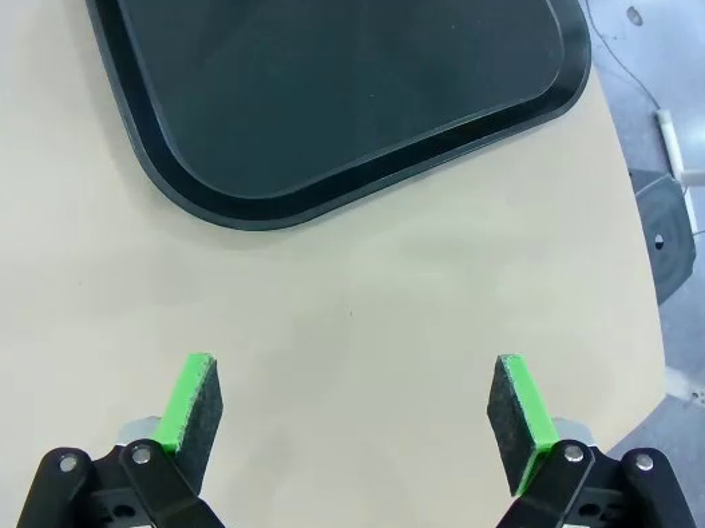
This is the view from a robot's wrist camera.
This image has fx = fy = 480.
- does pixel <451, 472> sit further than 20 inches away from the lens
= Nope
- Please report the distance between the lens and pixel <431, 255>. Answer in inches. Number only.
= 10.4
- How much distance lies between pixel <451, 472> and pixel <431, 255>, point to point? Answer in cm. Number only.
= 13.4
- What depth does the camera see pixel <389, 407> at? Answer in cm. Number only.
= 26.1
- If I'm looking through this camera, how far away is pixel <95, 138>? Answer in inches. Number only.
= 8.4
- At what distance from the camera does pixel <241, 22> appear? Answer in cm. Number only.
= 22.6
